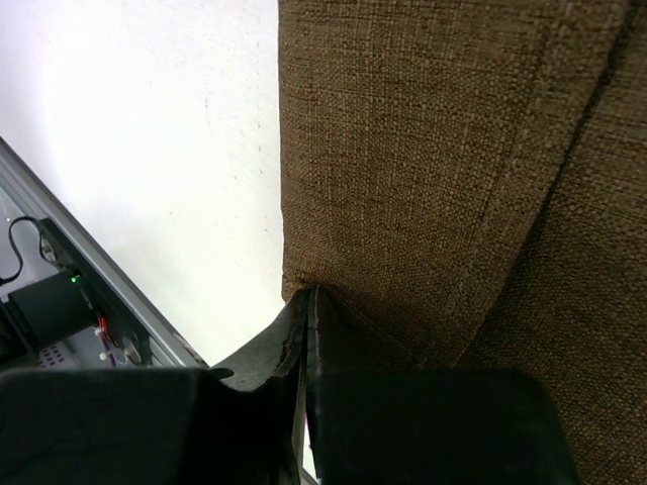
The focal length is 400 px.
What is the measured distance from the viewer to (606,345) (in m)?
0.09

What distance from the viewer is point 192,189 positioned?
0.600 feet

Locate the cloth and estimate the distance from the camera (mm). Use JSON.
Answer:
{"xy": [424, 152], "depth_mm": 98}

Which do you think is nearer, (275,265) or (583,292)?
(583,292)

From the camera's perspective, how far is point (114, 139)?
8.48 inches

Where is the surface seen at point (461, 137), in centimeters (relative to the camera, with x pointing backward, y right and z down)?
(-9.2, 3.1, -2.5)

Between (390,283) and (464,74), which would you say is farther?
(390,283)

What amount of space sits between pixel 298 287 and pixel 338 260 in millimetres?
25

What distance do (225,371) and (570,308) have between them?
77 mm

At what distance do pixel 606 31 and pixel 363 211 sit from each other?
6.6cm

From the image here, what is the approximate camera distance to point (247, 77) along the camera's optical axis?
133mm

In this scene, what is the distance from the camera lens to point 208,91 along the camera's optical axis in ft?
0.48

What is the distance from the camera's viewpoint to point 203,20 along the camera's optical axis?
13.4 cm

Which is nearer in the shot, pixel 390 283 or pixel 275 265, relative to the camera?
pixel 390 283

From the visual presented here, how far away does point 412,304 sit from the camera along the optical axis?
0.12 meters

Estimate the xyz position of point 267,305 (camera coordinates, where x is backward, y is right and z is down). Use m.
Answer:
(-0.185, -0.027, 0.028)

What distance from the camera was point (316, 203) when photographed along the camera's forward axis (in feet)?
0.42

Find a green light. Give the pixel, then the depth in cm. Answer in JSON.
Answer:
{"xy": [74, 279], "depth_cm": 38.0}

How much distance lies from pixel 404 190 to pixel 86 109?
0.679ft
